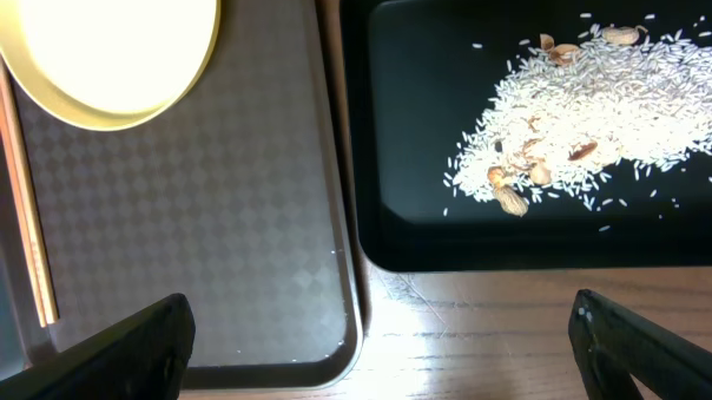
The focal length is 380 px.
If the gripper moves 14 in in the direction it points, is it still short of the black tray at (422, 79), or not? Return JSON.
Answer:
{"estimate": false}
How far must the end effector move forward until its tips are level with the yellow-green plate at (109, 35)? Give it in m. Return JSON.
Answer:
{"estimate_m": 0.240}
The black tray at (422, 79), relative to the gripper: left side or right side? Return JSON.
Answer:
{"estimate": "right"}
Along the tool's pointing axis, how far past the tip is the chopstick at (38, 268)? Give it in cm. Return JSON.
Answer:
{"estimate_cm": 19.4}
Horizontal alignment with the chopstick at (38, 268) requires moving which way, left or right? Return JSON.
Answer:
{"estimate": "left"}
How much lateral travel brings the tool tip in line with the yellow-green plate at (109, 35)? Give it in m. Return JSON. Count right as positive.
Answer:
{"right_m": -0.206}
